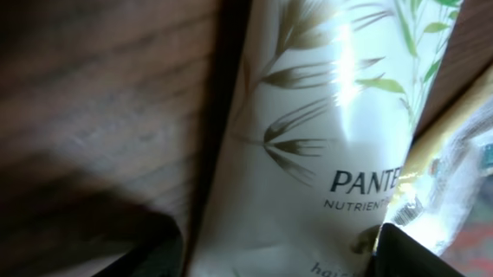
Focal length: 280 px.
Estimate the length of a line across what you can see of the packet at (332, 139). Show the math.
Physical size ≈ 5.1 cm
Edge pixels: (229, 115), (405, 156)
Size in pixels = √((405 − 229)² + (156 − 115)²) = 181 px
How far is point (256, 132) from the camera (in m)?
0.071
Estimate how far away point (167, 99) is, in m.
0.071
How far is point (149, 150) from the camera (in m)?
0.075
